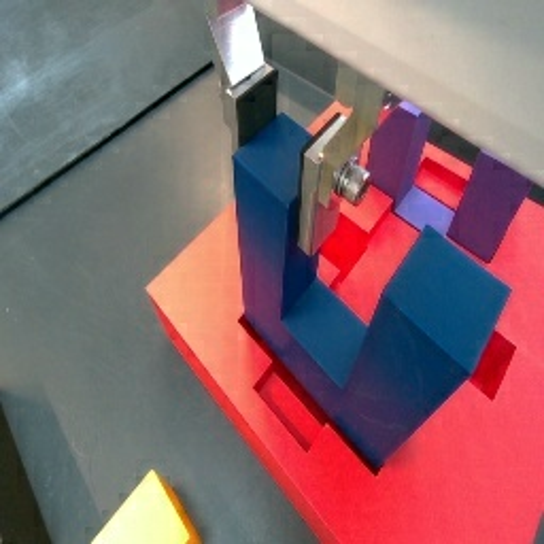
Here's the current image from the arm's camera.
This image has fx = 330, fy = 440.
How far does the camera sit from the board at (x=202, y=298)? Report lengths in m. 0.224 m, roughly.
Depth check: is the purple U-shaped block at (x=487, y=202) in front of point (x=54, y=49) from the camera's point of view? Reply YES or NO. YES.
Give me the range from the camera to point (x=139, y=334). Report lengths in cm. 27.7 cm or so.
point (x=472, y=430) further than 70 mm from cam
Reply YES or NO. YES.
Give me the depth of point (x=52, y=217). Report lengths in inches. About 13.7 in.
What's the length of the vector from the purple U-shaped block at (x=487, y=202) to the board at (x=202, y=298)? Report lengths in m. Around 0.186 m.
